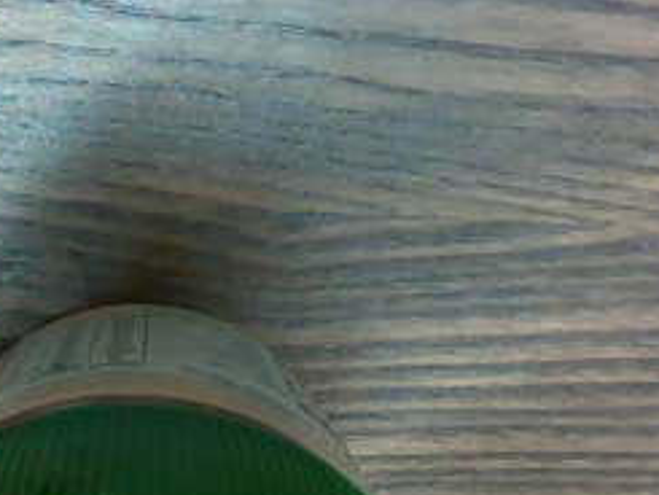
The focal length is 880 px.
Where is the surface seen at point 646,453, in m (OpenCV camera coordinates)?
(0.054, 0.036, 0.166)

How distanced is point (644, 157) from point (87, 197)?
0.092 m

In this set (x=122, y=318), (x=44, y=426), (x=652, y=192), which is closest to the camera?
(x=44, y=426)

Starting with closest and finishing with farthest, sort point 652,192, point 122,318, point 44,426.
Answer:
1. point 44,426
2. point 122,318
3. point 652,192

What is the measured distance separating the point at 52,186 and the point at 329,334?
0.053 meters

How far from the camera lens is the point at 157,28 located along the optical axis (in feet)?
0.463

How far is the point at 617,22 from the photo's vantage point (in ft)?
0.512

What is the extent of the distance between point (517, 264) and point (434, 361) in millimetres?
21

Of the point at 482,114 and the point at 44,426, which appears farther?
the point at 482,114

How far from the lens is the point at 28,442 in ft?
0.266

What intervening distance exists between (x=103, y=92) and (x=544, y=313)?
8.3cm

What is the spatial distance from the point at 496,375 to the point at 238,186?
55mm

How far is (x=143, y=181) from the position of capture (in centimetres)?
14.3

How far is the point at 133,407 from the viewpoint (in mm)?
90

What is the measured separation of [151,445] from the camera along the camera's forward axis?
0.264ft

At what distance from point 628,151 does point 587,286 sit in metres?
0.023

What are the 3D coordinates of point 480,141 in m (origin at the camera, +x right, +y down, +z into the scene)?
(0.023, -0.017, 0.154)

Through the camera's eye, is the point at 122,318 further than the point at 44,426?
Yes

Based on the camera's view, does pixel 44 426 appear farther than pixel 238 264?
No

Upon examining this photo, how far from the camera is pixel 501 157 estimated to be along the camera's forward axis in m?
0.155

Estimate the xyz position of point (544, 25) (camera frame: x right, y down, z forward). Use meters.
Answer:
(0.033, -0.035, 0.154)

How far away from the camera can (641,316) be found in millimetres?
163

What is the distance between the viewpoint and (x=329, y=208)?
15.0cm
